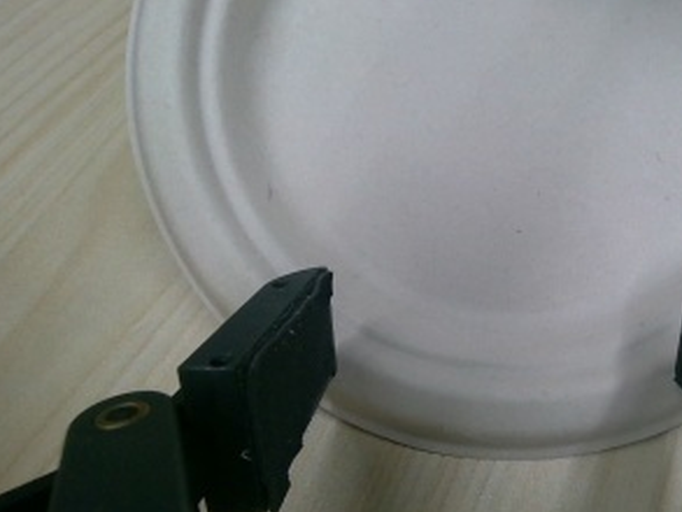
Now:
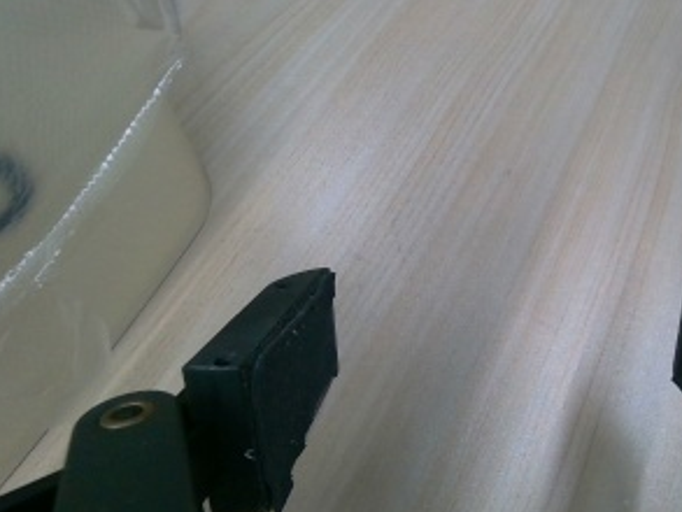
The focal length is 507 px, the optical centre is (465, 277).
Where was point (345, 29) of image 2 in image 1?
hidden
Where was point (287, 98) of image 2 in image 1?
hidden
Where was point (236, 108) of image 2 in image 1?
hidden
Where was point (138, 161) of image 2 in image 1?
out of view
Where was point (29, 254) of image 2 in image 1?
out of view
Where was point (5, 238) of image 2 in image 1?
out of view
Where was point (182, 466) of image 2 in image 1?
on the gripper
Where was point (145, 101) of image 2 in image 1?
out of view
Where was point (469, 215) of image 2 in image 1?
out of view
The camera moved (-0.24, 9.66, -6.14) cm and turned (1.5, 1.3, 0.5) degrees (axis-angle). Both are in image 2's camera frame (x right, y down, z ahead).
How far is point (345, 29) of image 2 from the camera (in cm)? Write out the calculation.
In image 1: hidden, so can't triangulate
Estimated depth ~ 18.2 cm
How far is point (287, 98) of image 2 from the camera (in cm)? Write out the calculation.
In image 1: hidden, so can't triangulate
Estimated depth ~ 16.7 cm
